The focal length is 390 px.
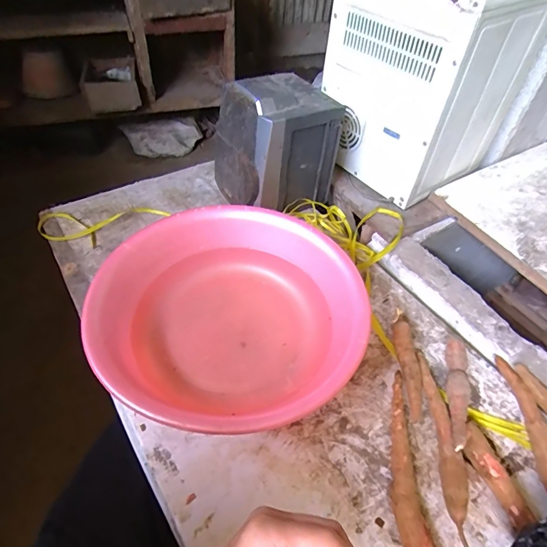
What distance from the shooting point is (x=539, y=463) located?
1.812 feet

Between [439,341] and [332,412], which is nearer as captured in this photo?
[332,412]

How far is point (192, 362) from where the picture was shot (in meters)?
0.62

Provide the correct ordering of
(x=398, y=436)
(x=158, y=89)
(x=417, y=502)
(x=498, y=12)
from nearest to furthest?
1. (x=417, y=502)
2. (x=398, y=436)
3. (x=498, y=12)
4. (x=158, y=89)

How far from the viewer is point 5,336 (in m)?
1.45

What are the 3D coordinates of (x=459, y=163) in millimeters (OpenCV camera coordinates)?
(434, -258, 912)

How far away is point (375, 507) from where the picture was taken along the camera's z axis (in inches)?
20.40

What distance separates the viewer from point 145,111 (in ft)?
6.28

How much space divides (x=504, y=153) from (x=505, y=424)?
0.71 m

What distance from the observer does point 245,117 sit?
2.453 feet

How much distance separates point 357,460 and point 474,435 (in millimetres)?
172

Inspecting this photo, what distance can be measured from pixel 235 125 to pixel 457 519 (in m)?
0.73

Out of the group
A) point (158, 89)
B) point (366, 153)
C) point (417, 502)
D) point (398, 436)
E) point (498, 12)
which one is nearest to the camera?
point (417, 502)

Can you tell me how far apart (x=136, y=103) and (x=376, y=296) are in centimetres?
184.5

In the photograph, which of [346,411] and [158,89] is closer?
[346,411]

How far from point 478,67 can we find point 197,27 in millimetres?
1719

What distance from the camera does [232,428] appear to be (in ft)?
1.51

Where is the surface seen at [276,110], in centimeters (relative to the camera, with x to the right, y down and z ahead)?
(0.5, -30.3, 72.6)

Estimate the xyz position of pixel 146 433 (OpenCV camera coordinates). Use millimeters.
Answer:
(-183, 229, 561)

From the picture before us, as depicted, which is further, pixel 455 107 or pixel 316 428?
pixel 455 107

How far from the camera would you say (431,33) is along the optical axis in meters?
0.67

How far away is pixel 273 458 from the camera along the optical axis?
54.5 cm

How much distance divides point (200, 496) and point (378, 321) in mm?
410
